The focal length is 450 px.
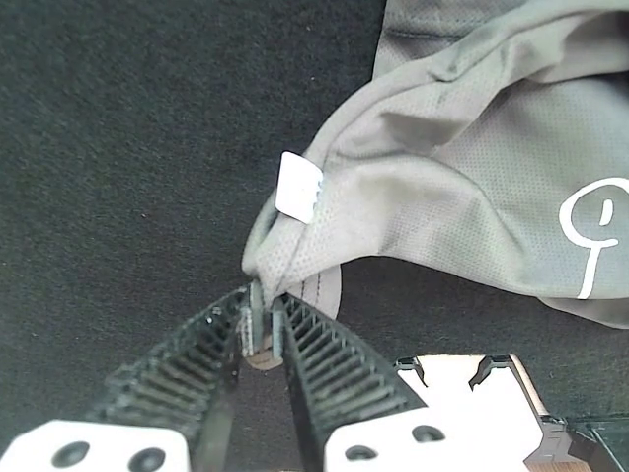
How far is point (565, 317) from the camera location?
22.5 centimetres

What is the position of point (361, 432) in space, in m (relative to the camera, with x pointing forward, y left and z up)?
(0.077, -0.008, -0.033)

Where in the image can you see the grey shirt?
(473, 178)

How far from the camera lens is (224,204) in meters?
0.21

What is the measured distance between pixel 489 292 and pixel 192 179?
15.2 cm

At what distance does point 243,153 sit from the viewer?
0.651 feet

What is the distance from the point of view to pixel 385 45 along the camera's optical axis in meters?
0.18

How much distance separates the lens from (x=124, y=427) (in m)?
0.07

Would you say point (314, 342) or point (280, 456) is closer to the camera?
point (314, 342)

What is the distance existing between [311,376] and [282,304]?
3.5 cm

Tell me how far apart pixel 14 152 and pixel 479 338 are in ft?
0.79

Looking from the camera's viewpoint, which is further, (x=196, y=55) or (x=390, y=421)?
(x=196, y=55)

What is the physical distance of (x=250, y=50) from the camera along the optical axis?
182mm

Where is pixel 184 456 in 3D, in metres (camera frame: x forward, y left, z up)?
(0.070, 0.020, -0.034)

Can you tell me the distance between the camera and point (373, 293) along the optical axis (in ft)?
0.73

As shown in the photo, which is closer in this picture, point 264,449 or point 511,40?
point 511,40

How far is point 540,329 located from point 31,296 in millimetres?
261

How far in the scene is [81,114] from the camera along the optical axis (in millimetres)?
194
